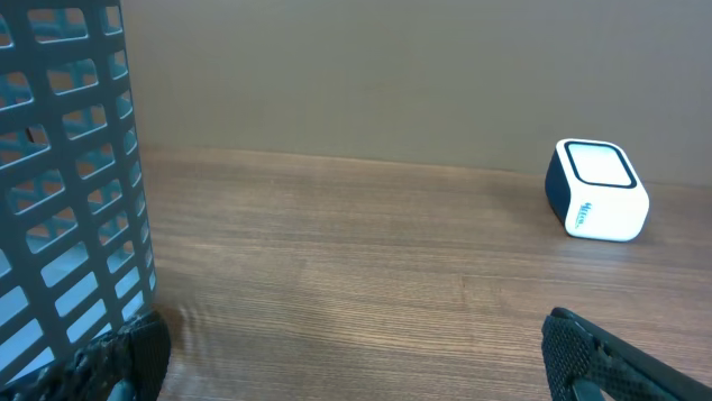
The camera sees point x=44, y=166 at a depth of 17.0 cm.
The estimated depth of point x=425, y=226 from the camera is 45.4 cm.
The estimated depth of point x=24, y=255 from the camera is 16.9 cm.
The scene depth at point x=637, y=269 is 39.4 cm.
When point x=628, y=53 and point x=469, y=239 are compared by distance to the camera, the closer is point x=469, y=239.
Measured from the camera, point x=568, y=274 is 38.2 cm away.
